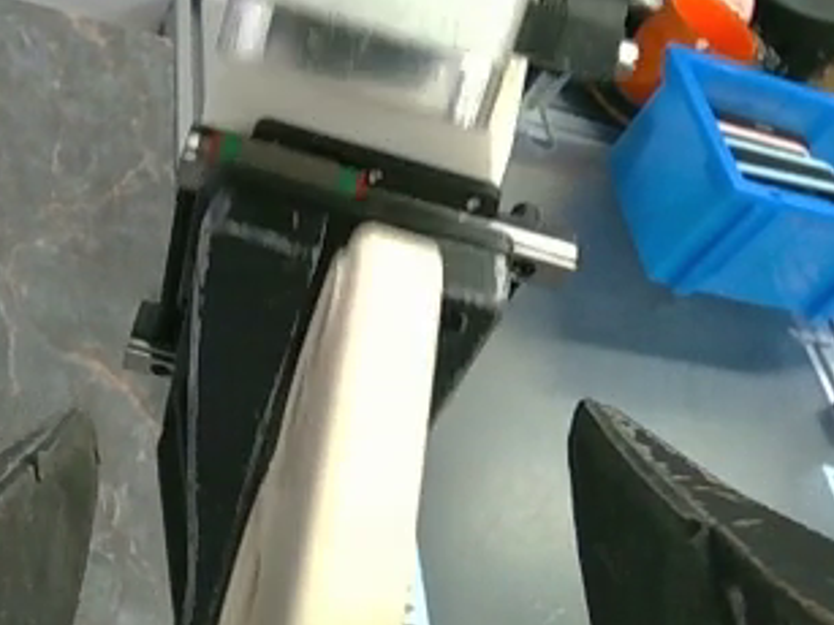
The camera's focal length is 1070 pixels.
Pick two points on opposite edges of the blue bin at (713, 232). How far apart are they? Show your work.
Actual size ≈ 17.9 cm
Opposite edges: (747, 299), (815, 89)
Apparent size = sqrt((815 - 747)^2 + (299 - 89)^2) = 221 px
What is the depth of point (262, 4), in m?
0.152
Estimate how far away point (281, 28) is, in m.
0.156
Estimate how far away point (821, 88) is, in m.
2.896
